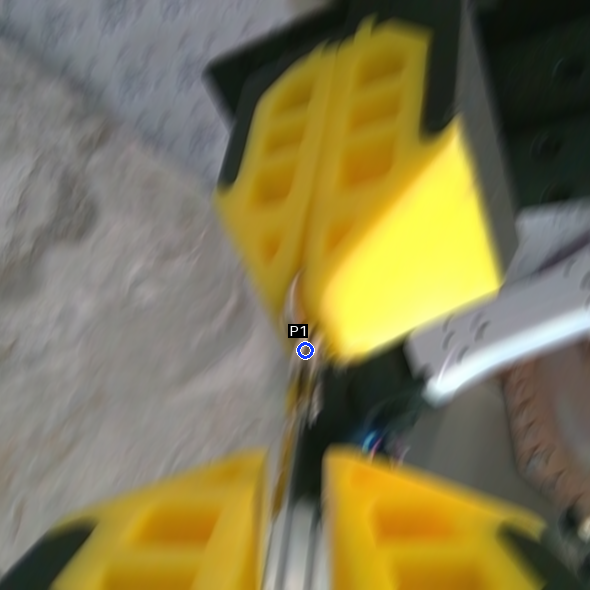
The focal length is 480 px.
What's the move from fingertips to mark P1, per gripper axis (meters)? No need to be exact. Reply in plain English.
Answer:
The move is 0.00 metres to the right, 0.03 metres up and 0.00 metres back.
